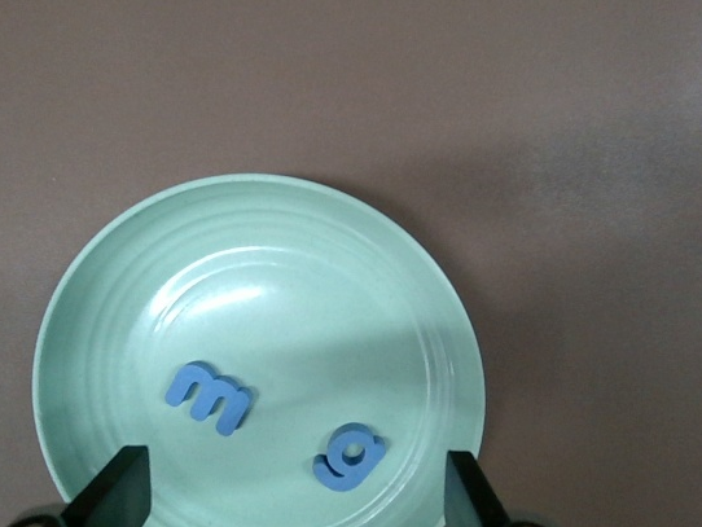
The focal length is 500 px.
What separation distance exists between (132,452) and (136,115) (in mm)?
161

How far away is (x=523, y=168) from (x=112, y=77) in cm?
19.6

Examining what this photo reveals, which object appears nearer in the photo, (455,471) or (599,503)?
(455,471)

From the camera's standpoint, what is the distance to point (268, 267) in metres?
0.23

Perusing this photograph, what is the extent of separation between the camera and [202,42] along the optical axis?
0.23 meters

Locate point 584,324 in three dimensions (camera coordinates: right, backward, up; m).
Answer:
(0.110, -0.239, -0.029)

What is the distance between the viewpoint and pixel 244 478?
239mm

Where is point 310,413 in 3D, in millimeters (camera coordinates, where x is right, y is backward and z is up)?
(-20, -238, -72)

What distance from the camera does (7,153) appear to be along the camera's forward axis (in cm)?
23.5

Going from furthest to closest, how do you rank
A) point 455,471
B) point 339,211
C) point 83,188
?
point 83,188 → point 339,211 → point 455,471

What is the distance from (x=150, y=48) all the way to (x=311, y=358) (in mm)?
162

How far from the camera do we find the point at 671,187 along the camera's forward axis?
0.771 feet

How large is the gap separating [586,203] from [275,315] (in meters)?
0.15

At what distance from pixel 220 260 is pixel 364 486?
0.13 meters

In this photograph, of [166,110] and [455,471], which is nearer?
[455,471]

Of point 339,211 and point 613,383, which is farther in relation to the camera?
point 613,383

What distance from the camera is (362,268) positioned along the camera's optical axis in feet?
0.75

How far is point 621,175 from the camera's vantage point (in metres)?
0.23

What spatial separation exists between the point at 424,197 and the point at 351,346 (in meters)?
0.08

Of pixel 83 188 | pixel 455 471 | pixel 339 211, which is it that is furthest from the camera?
pixel 83 188

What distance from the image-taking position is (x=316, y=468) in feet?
0.77

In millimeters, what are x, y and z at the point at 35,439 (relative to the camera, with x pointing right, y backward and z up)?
(-161, -244, -90)

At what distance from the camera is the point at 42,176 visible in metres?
0.24
